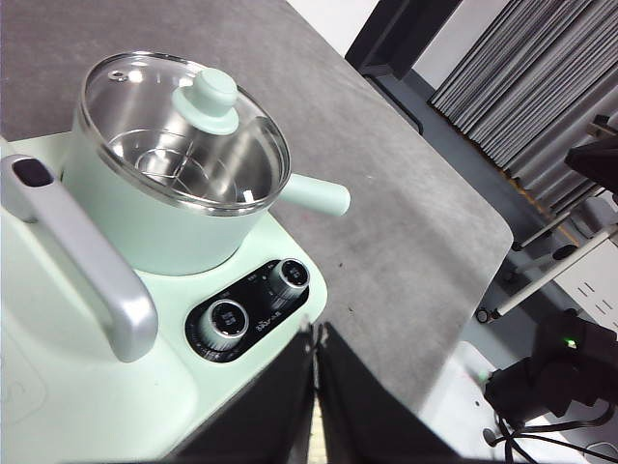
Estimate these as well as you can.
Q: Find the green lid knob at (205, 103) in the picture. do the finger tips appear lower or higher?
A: Lower.
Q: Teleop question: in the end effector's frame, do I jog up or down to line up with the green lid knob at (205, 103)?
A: Up.
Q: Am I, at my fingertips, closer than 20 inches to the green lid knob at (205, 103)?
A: Yes.
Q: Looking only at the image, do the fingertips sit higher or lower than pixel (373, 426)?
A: Higher.
